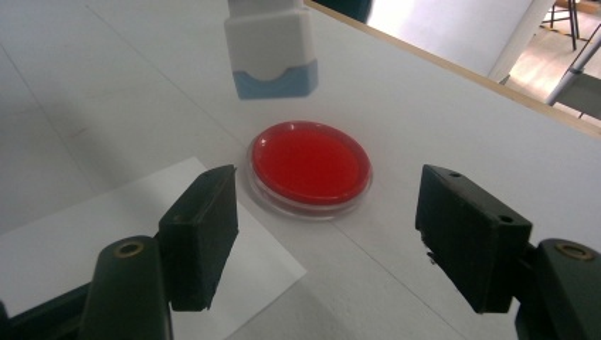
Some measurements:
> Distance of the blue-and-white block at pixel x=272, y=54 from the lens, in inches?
about 3.1 in
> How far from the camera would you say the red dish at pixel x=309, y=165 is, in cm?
about 19.1 cm
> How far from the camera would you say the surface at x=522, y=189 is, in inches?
about 8.9 in
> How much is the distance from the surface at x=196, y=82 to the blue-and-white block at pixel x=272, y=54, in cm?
about 20.9 cm
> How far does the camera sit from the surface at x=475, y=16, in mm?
about 1383 mm
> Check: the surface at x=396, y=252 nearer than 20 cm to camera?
yes
